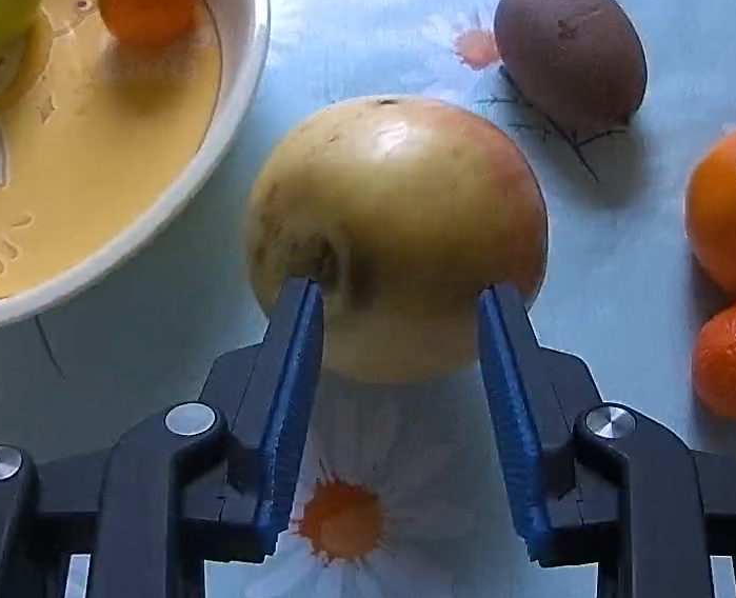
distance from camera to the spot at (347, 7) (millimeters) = 233
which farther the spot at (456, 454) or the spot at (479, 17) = spot at (479, 17)
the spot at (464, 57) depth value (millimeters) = 225
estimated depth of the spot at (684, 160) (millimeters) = 211
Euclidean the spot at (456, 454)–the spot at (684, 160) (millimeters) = 132
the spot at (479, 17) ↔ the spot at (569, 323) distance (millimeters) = 126
